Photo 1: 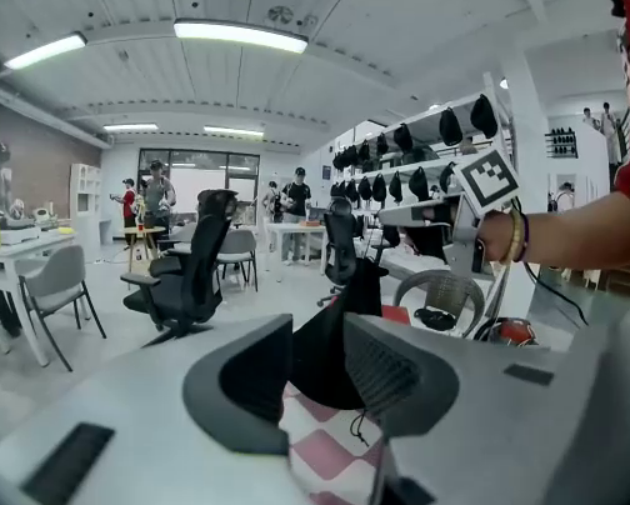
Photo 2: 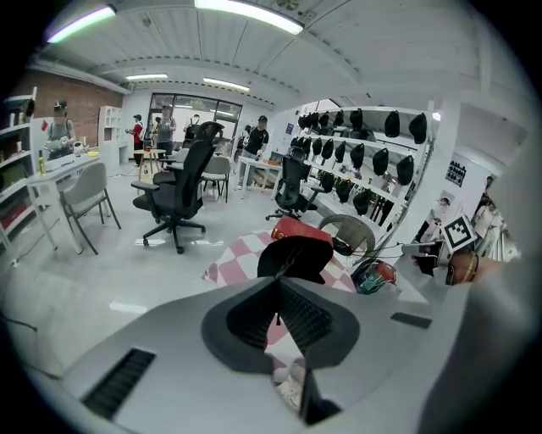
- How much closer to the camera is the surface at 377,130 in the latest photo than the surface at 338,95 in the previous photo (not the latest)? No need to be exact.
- 1.0 metres.
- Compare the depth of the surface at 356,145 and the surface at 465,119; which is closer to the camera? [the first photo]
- The surface at 465,119.
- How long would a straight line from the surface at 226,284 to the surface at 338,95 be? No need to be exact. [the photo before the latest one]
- 3.3 metres.
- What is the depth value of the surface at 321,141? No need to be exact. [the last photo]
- 1.6 metres.
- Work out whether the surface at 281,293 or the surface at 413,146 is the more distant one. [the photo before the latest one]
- The surface at 281,293.
